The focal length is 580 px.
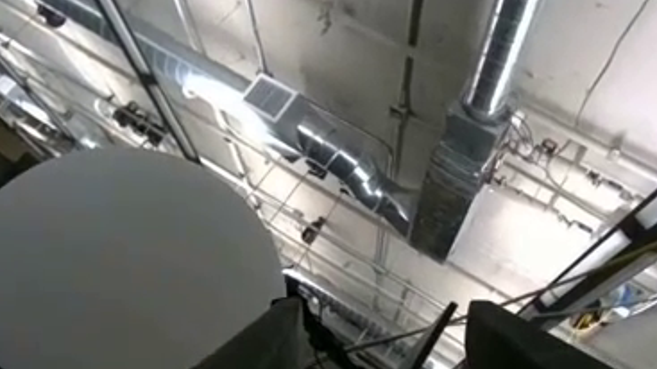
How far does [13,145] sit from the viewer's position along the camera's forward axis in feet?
15.86

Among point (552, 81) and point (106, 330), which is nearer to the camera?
point (106, 330)

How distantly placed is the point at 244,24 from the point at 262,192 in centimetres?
195.1

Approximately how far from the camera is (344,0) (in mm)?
2809

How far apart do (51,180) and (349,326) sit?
16.670 feet

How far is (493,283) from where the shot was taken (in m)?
4.08

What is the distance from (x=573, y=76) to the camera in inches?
94.48

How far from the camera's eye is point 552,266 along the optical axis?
348.3 cm

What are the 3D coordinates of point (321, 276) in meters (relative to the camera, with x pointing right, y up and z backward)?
(-0.066, -0.852, -5.303)

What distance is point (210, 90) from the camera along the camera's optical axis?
362.1cm

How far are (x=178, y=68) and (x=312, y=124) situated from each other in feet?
3.02

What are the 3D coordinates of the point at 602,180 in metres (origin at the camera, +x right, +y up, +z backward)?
(1.272, 0.020, -2.674)

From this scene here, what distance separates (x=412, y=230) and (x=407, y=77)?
997mm

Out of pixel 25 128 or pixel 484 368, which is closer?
pixel 484 368

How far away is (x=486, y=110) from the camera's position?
2.39 metres

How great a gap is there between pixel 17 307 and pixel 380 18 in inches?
103.86

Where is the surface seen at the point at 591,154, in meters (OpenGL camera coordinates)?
(1.204, 0.134, -2.643)

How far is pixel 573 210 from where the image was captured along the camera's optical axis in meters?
3.01

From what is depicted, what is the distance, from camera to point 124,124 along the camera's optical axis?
502.8 centimetres

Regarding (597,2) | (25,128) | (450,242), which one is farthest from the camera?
(25,128)

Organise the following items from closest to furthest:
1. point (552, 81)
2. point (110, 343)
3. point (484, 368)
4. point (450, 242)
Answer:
point (484, 368) → point (110, 343) → point (552, 81) → point (450, 242)

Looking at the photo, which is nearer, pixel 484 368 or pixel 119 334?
pixel 484 368

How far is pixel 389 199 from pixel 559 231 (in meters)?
1.00
